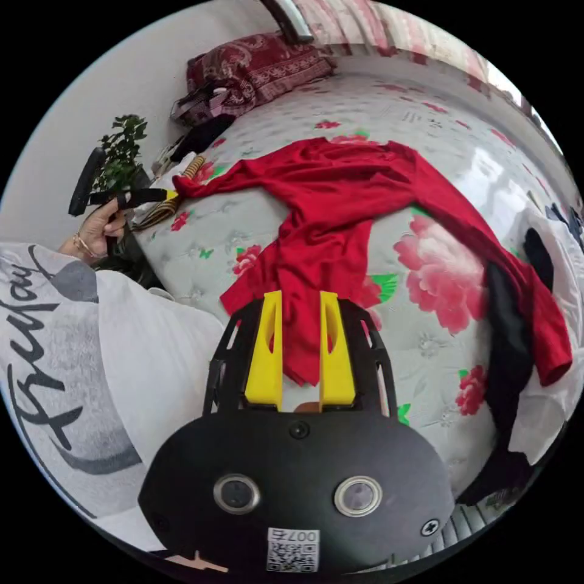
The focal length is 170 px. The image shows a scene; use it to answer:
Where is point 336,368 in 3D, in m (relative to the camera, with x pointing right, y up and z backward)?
(0.019, -0.030, -0.068)

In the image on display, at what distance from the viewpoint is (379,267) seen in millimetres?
224

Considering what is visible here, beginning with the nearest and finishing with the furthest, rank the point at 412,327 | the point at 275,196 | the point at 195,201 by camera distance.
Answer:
the point at 412,327 < the point at 275,196 < the point at 195,201

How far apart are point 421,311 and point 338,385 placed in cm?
20.5

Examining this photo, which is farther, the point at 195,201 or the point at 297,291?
the point at 195,201

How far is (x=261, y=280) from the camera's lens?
26.9 cm

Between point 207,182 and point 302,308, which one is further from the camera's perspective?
point 207,182

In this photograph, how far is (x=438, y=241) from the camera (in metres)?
0.204

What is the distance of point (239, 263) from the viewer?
293 mm

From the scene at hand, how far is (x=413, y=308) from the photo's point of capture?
0.197 metres

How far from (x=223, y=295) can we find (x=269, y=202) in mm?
206

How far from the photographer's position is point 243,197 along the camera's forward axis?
34.4 cm

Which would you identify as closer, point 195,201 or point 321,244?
point 321,244

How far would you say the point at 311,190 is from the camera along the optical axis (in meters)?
0.294

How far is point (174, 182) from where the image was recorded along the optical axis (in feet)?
1.169

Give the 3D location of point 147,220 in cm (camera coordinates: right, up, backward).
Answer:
(-50.5, 27.1, -43.1)

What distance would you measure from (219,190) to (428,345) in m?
0.540

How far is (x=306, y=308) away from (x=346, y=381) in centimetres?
17.0

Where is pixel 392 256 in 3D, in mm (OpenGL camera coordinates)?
(146, 62, -222)

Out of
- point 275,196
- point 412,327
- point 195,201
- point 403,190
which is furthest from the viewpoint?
point 195,201

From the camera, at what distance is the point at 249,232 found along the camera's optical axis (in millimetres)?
308

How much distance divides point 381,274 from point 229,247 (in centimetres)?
27.4

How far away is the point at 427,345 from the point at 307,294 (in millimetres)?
182
